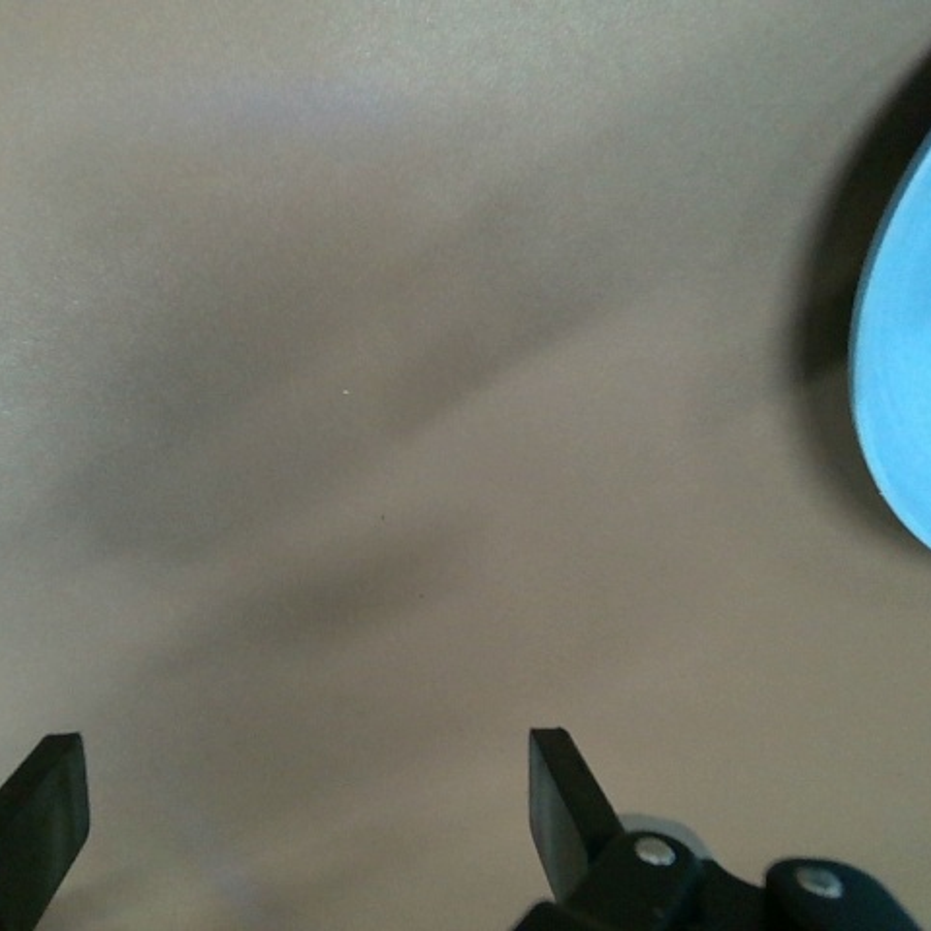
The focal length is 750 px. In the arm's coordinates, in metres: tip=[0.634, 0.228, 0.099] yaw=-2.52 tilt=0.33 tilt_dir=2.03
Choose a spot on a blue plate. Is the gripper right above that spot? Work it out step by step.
Blue plate: at (912, 340)
Going straight down, the gripper lands at: (340, 517)
Error right in the image ≈ 0.167 m
Error up in the image ≈ 0.065 m
Image right, in the arm's axes = (cos(yaw), sin(yaw)) = (cos(-2.52), sin(-2.52)) = (-0.813, -0.582)
Image up, in the arm's axes = (-sin(yaw), cos(yaw)) = (0.582, -0.813)
Move = error right * image right + error up * image up = 0.167 * (-0.813, -0.582) + 0.065 * (0.582, -0.813) = (-0.098, -0.150) m
Target = tip + move = (0.634, 0.228) + (-0.098, -0.150) = (0.536, 0.078) m
Length of the move = sqrt((-0.098)^2 + (-0.150)^2) = 0.179 m
Lined up (within 0.02 m)? 0.179 >= 0.02, so no
